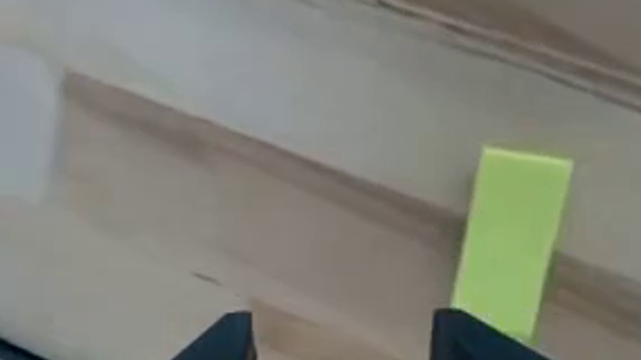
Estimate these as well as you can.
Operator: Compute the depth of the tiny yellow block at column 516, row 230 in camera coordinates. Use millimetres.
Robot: 177 millimetres.
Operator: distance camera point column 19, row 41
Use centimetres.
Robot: 19.7 centimetres.
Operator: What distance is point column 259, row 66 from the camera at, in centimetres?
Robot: 18.3 centimetres.
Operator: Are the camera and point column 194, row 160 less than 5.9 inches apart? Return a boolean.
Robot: False
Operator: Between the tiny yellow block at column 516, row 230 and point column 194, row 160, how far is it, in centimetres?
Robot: 8.4 centimetres.
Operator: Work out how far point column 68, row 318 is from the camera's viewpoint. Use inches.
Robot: 8.5 inches.
